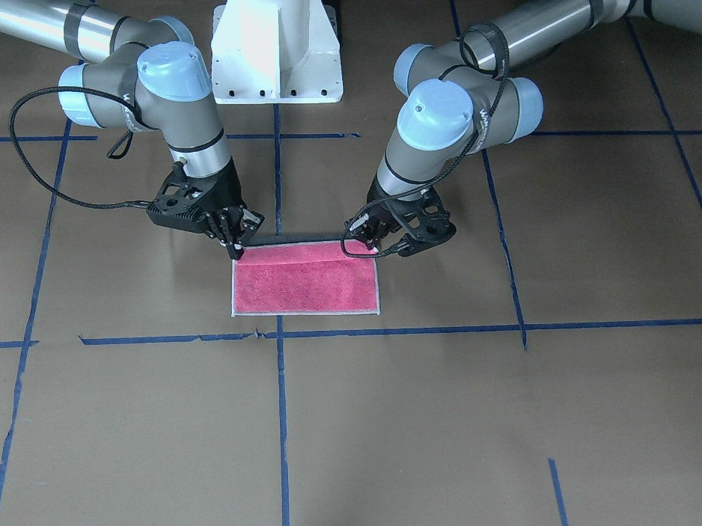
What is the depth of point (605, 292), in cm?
88.9
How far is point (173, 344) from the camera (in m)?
0.817
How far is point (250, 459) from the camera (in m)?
0.756
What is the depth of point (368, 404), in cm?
79.6
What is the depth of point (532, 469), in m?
0.761
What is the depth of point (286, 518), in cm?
72.3
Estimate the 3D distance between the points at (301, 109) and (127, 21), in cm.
38.8
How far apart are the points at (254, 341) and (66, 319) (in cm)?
30.4
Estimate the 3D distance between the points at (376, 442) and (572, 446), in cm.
29.7
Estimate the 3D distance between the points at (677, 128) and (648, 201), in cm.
21.1
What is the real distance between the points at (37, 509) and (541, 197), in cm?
96.9
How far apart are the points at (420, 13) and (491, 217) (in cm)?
52.6
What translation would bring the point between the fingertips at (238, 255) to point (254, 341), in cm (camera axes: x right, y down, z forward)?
2.7, 13.8, -1.2
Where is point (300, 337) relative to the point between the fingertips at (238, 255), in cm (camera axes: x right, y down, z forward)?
10.1, 13.3, -0.2
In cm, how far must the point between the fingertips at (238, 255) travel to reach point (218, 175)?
18.7
